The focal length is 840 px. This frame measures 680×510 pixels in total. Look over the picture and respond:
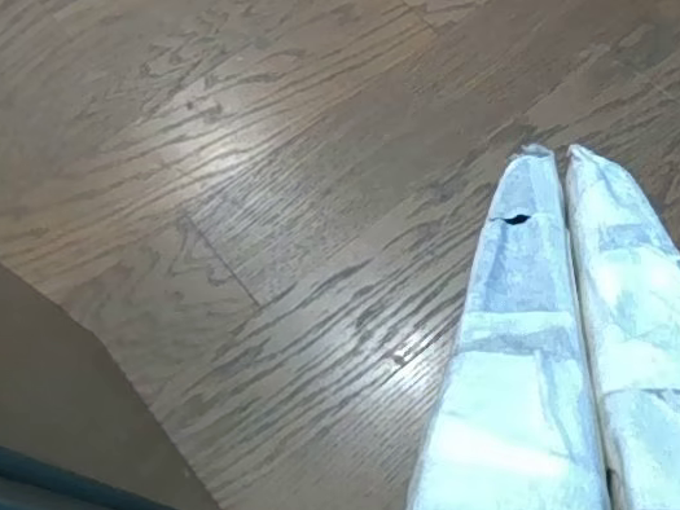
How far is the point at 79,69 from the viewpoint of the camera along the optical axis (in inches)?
38.19

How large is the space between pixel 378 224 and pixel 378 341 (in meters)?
0.119

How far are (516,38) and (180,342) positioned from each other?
1.526 ft

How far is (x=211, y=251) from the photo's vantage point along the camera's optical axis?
0.847 metres

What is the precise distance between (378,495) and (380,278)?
19.8 cm

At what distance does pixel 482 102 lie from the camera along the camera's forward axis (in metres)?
0.863

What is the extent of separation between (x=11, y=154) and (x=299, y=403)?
0.418 m

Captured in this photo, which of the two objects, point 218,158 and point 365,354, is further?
point 218,158

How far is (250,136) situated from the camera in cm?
89.5

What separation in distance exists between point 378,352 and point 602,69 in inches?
15.04

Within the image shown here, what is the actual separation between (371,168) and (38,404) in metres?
0.436

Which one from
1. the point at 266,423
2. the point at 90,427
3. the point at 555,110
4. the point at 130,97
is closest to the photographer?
the point at 90,427

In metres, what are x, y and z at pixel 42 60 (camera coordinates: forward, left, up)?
(0.984, 0.321, 0.215)

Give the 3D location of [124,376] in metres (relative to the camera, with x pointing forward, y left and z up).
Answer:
(0.807, 0.189, -0.109)

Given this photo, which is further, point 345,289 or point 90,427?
point 345,289

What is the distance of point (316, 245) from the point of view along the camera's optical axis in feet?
2.724

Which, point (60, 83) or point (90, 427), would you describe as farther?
point (60, 83)

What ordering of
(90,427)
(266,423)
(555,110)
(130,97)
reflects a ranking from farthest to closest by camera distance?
1. (130,97)
2. (555,110)
3. (266,423)
4. (90,427)

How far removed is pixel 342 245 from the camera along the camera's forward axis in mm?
825

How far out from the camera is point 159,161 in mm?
901

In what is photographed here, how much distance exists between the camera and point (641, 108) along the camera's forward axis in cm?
82.7

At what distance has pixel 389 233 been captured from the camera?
0.822 meters

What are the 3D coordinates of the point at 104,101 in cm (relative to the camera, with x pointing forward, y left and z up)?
(94.6, 24.6, 16.4)
